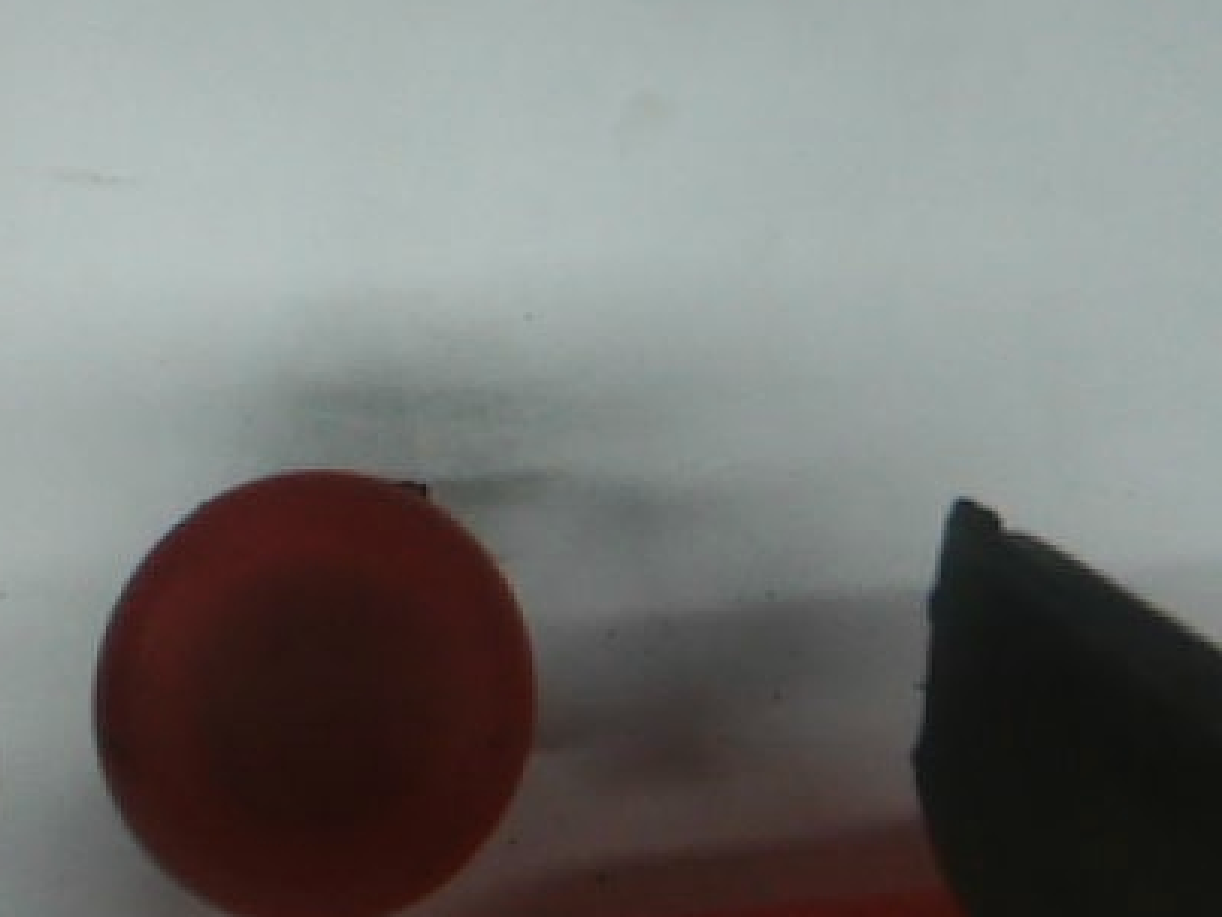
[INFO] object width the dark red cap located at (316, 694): 3.9 cm
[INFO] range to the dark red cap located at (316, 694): 13.1 cm
